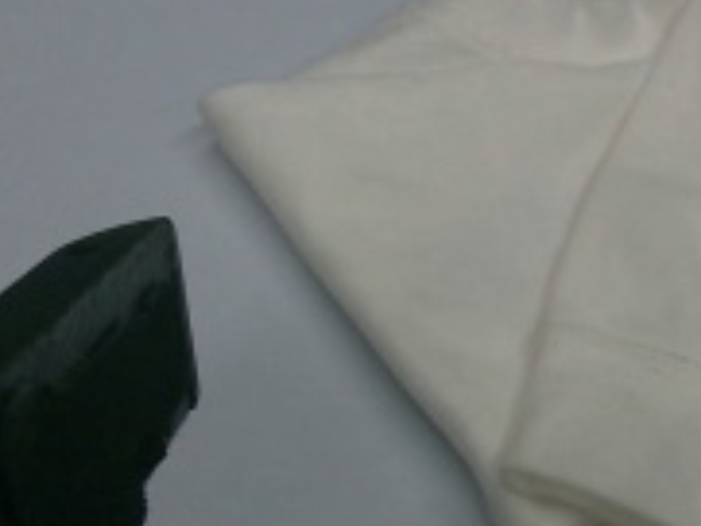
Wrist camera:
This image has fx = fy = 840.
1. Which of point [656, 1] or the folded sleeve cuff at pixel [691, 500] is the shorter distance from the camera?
the folded sleeve cuff at pixel [691, 500]
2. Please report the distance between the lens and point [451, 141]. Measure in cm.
~19.9 cm
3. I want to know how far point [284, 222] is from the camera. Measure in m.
~0.190 m
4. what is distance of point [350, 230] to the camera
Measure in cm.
~18.4 cm
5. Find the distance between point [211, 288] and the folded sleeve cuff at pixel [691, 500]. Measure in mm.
~109 mm
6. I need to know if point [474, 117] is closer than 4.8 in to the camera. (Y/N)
N
